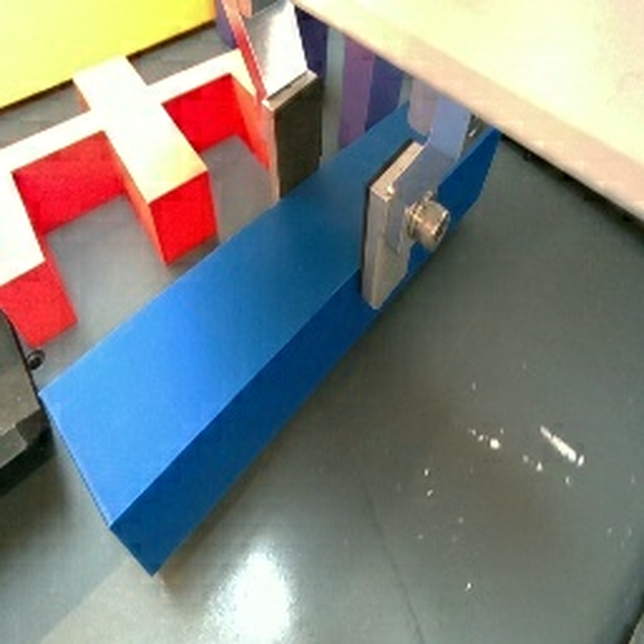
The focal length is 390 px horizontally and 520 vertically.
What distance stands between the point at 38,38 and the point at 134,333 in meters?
0.23

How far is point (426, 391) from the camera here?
166mm

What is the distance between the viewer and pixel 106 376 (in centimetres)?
10.3

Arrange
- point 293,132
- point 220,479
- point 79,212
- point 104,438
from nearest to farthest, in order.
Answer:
point 104,438 → point 220,479 → point 293,132 → point 79,212

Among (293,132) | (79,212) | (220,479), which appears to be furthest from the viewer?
(79,212)

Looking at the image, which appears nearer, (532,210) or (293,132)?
(293,132)

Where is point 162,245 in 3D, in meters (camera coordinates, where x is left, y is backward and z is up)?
(0.072, -0.185, 0.027)

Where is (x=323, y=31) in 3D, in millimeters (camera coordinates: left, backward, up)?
(-5, -245, 137)

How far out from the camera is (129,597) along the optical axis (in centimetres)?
12.7

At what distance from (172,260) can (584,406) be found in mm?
194

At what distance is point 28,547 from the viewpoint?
13.3 centimetres

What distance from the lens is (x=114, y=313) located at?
0.18m

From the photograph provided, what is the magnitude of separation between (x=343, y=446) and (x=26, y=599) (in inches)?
4.42

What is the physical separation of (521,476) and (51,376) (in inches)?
7.61

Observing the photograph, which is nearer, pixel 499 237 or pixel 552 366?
pixel 552 366

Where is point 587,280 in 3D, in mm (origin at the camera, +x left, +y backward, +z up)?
(-140, -199, 16)

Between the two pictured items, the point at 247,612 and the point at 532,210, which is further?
the point at 532,210

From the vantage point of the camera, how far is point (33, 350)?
16.8 centimetres

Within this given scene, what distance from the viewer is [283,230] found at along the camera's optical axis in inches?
5.20

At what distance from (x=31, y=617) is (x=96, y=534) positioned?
24mm

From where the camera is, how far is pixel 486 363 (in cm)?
17.4

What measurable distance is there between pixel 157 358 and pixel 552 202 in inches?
8.87

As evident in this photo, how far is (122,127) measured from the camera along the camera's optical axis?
0.633 ft
